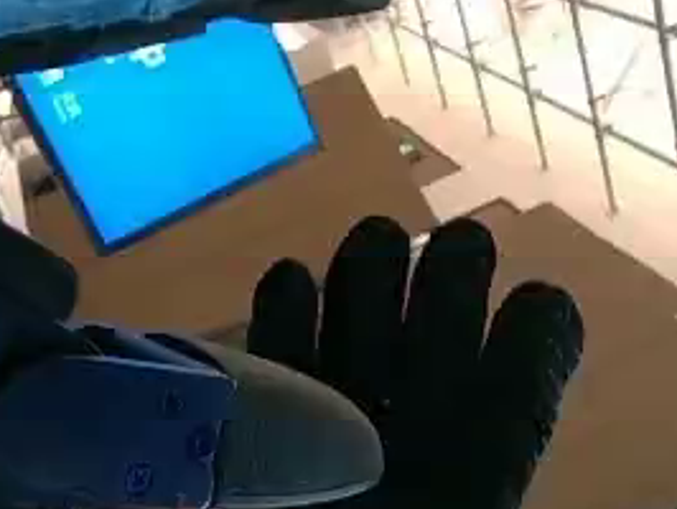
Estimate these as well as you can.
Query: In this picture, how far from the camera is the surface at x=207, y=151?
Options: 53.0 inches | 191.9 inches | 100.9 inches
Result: 53.0 inches
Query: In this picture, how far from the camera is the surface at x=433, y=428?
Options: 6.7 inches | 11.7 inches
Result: 11.7 inches
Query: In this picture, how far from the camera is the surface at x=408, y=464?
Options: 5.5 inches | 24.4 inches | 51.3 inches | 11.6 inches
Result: 11.6 inches
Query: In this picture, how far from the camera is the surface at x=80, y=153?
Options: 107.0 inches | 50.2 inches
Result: 50.2 inches
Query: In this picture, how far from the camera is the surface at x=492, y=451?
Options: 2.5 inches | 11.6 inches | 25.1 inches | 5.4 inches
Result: 11.6 inches
